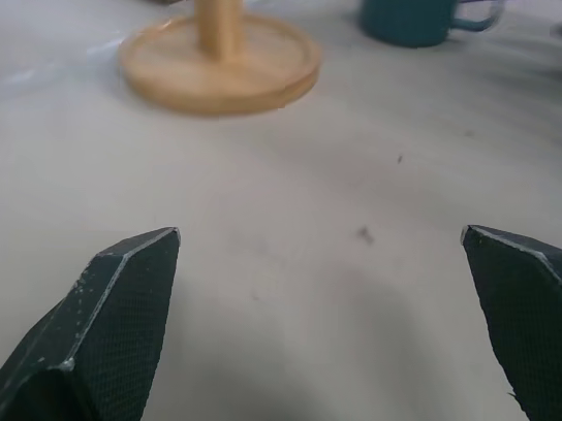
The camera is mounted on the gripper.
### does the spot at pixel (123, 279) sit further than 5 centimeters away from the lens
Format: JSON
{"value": true}

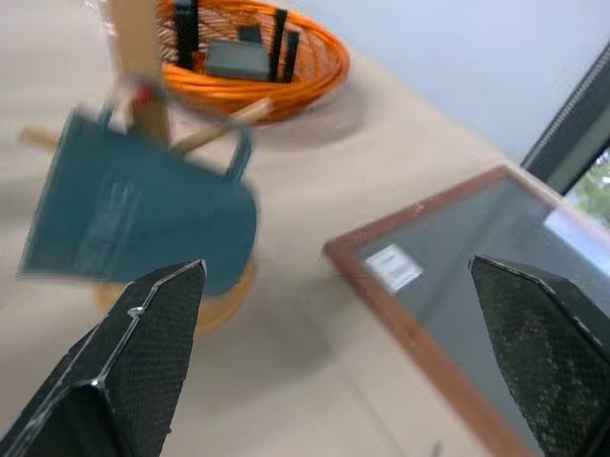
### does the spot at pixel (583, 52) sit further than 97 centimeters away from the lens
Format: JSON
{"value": false}

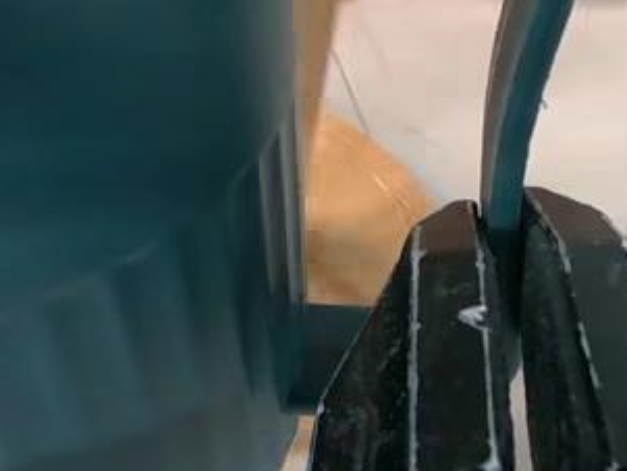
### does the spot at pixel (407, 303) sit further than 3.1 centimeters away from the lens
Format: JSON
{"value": true}

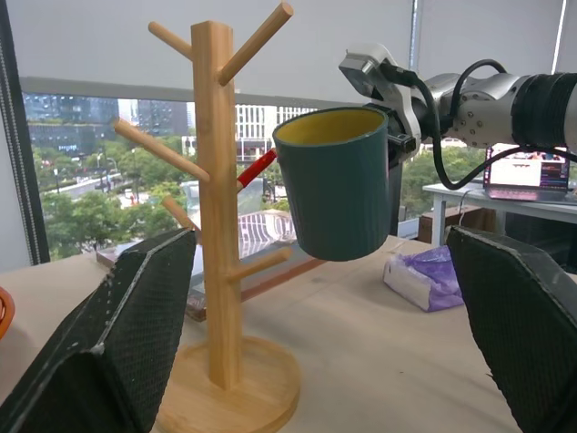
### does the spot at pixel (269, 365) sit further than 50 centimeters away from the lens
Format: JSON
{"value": false}

